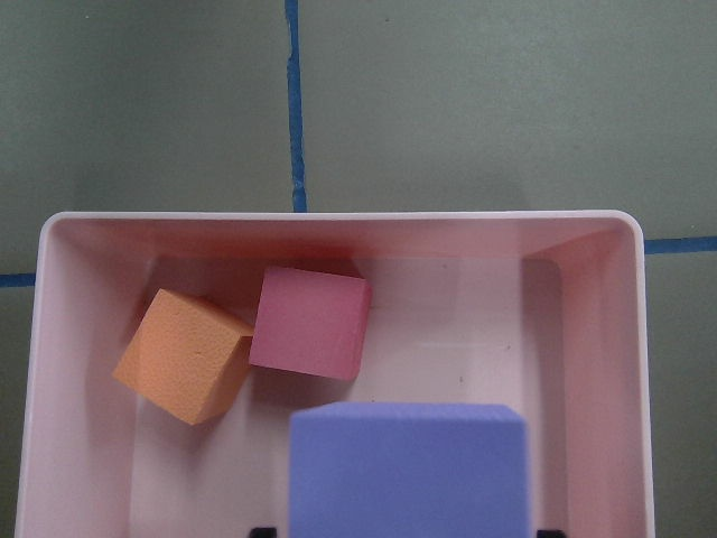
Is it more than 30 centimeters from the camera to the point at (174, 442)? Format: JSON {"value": true}
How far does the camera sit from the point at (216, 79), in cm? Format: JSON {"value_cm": 40.6}
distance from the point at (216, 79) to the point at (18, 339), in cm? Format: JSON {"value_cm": 25.2}
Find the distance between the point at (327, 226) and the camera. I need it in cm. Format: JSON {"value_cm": 29.6}
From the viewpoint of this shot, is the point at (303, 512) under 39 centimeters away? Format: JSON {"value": true}
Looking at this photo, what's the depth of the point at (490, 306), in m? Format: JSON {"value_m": 0.363}
